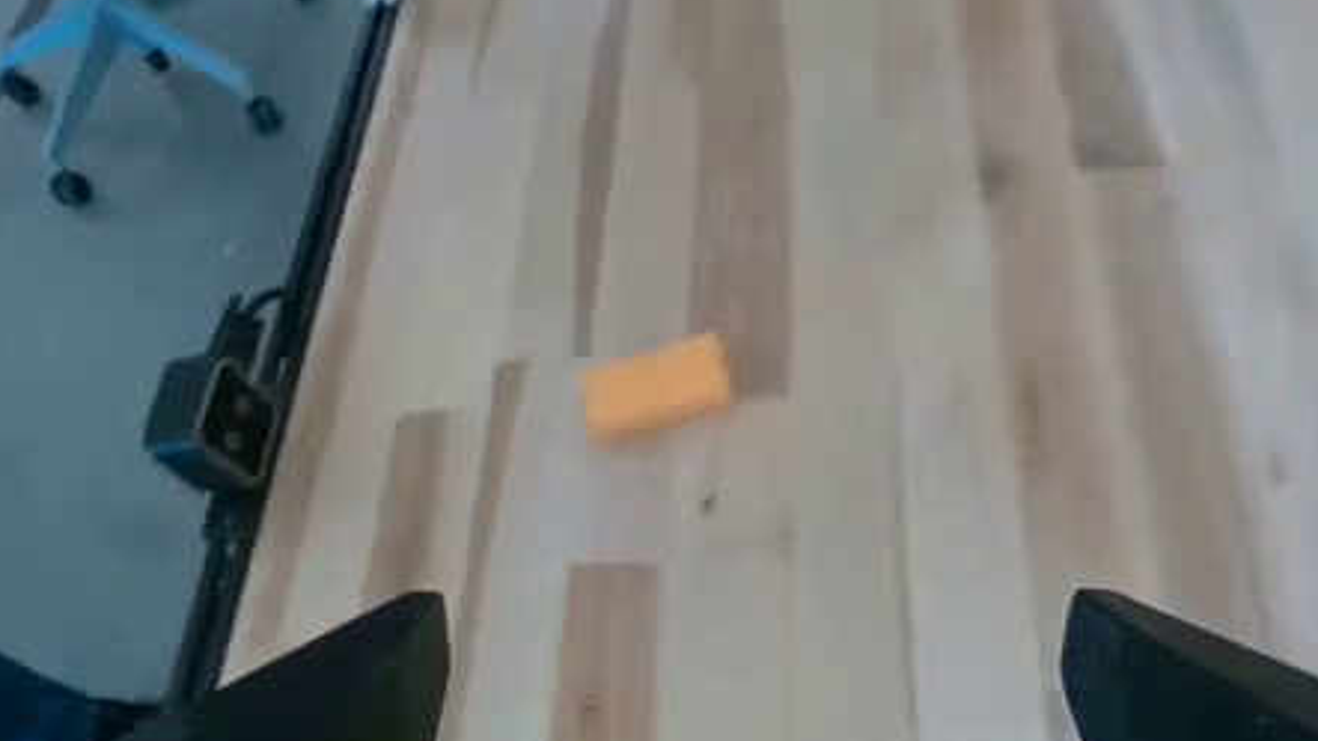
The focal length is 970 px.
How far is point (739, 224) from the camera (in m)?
0.458
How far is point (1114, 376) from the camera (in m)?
0.389
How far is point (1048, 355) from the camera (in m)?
0.399
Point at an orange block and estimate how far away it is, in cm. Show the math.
Pixel: (647, 391)
Edges: (586, 411), (728, 365)
Apparent span = √((728 - 586)² + (411 - 365)²) = 149 px
True span ≈ 6.2 cm
Depth = focal length × true span / apparent span = 970 × 6.2 / 149 = 40.4 cm
